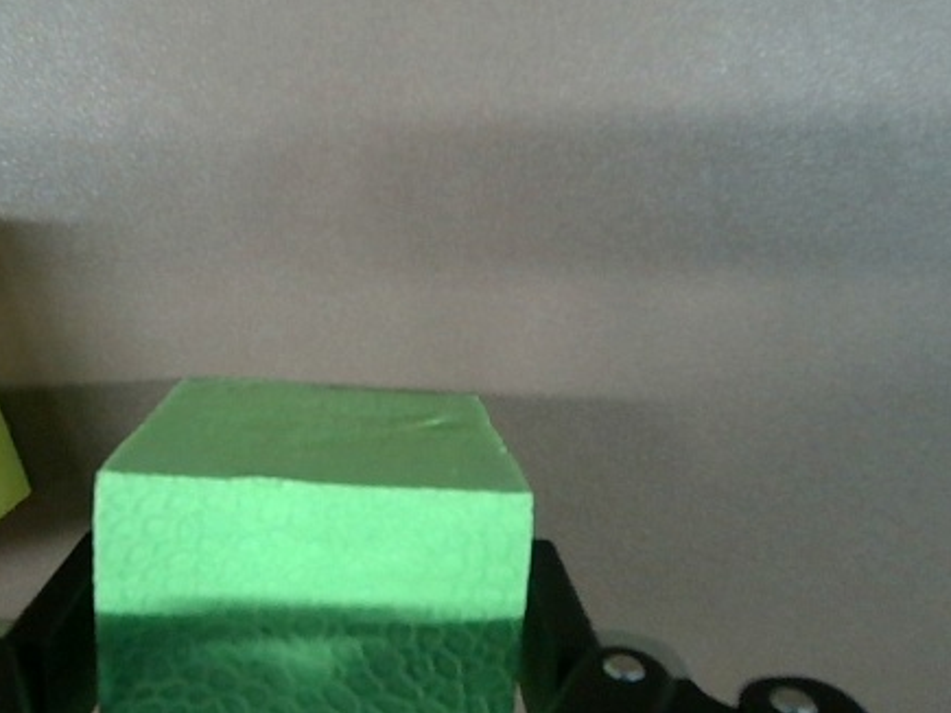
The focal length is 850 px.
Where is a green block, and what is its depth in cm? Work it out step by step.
Location: (313, 550)
Opposite edges: (95, 586), (525, 586)
Size in the image = 525 - 95 = 430 px
True size ≈ 6.0 cm
Depth = focal length × true size / size in the image = 850 × 6.0 / 430 = 11.9 cm
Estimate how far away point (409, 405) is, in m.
0.163
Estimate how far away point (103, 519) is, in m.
0.116
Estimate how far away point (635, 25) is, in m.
0.161
